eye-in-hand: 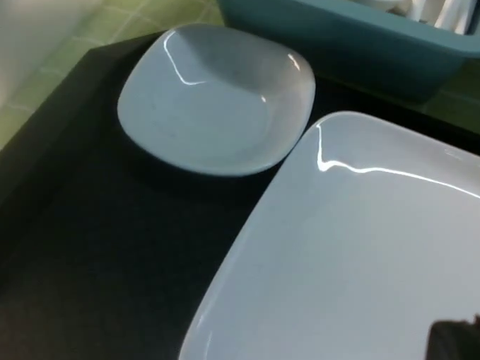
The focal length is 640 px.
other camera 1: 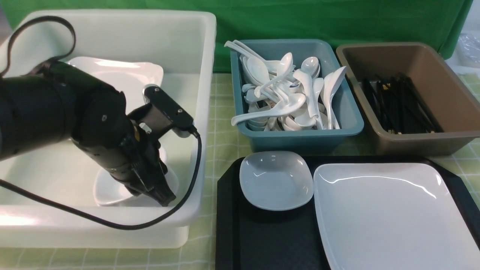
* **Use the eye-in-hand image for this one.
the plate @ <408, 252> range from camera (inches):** 16
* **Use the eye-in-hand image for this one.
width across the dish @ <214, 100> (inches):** 5
